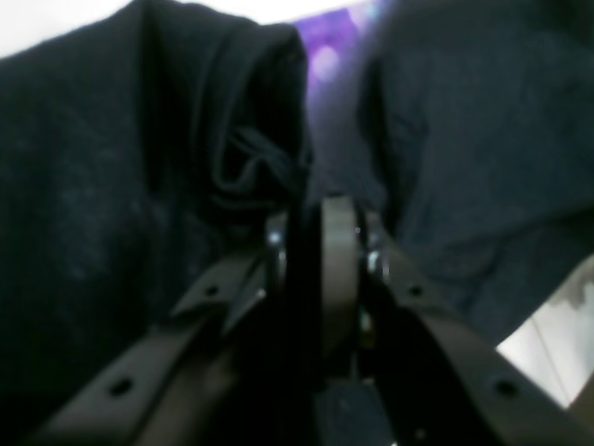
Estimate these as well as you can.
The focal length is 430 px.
- How far is the surface at (x=329, y=321) from where the picture was taken in mm?
- 96 mm, roughly.
- Which one is more distant from the lens: the surface at (x=232, y=328) or the surface at (x=471, y=80)?
- The farther one is the surface at (x=471, y=80).
- At what distance from the camera does the surface at (x=404, y=229) appear in mm?
- Approximately 188 mm.
